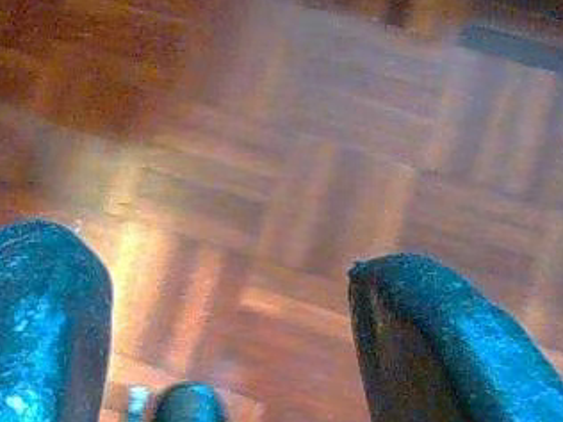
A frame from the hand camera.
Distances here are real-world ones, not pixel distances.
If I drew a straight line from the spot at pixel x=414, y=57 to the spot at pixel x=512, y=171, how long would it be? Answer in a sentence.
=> Going straight from the spot at pixel x=414, y=57 to the spot at pixel x=512, y=171 covers 13.9 centimetres.
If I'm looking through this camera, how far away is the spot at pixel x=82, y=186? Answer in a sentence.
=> Looking through the camera, the spot at pixel x=82, y=186 is about 64.9 centimetres away.
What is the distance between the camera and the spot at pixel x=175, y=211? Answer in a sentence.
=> The distance from the camera to the spot at pixel x=175, y=211 is 64.9 centimetres.
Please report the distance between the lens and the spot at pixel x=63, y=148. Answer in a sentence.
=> The spot at pixel x=63, y=148 appears at a camera distance of 65.3 centimetres.
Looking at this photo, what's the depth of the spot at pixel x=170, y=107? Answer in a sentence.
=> The spot at pixel x=170, y=107 is at a depth of 66.1 centimetres.
